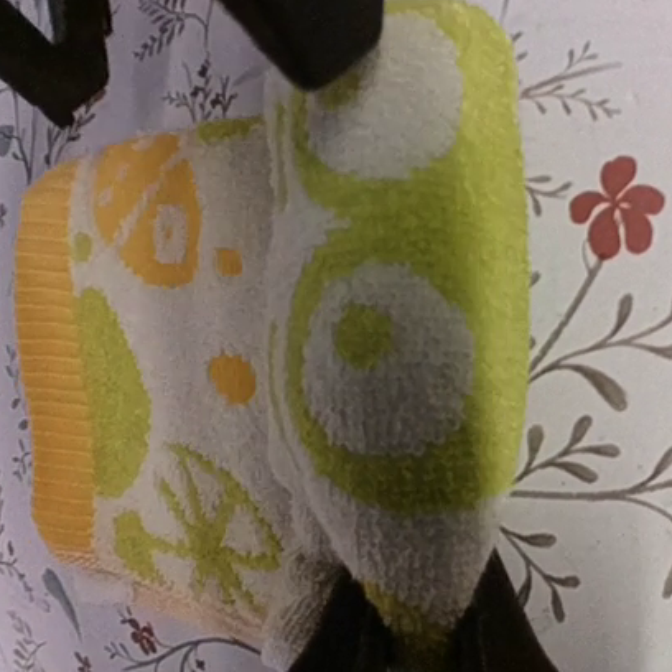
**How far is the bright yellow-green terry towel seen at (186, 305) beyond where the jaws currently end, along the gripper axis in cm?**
~3.6 cm

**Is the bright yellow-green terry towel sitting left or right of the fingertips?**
Left

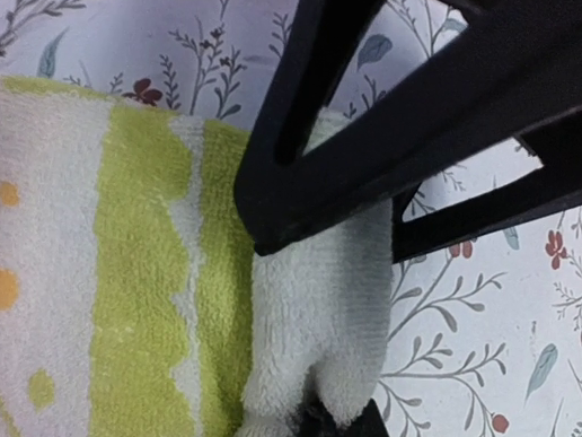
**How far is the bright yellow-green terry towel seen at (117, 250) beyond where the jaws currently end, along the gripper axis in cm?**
~0.9 cm

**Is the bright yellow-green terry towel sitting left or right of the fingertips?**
Left

